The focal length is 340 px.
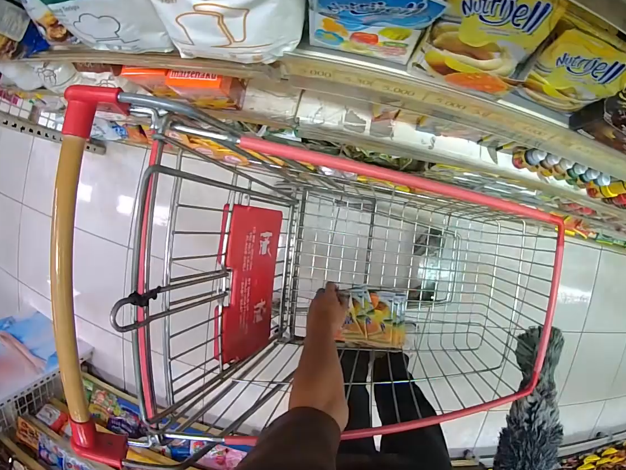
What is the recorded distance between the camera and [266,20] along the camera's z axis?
0.224 metres

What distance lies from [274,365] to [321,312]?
0.146m

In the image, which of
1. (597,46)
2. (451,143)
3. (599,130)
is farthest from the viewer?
(451,143)

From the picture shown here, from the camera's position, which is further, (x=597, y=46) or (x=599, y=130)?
(x=599, y=130)

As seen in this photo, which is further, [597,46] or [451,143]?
[451,143]

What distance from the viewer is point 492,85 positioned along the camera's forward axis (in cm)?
26.3

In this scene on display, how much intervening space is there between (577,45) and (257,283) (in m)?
0.559

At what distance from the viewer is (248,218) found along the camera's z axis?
534 millimetres

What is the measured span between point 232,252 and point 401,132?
0.323 m

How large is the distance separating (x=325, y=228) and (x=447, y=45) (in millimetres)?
568

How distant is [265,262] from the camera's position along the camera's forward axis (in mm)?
605

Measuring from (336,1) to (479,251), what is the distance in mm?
657

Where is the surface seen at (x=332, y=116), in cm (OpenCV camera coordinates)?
(2.8, -18.6, 52.0)

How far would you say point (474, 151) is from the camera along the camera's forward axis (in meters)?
0.514

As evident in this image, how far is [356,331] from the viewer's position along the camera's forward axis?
0.735 meters

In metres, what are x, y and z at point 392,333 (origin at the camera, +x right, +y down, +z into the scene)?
(0.170, 0.221, 0.727)

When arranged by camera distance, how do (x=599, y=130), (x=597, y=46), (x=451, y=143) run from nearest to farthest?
(x=597, y=46) < (x=599, y=130) < (x=451, y=143)

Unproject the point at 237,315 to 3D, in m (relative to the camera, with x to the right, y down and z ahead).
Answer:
(-0.124, 0.129, 0.534)

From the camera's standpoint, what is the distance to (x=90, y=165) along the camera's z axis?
1.307 meters

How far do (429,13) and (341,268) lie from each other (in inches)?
24.89

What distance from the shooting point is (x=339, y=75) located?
11.62 inches

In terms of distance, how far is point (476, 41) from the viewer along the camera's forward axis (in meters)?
0.230
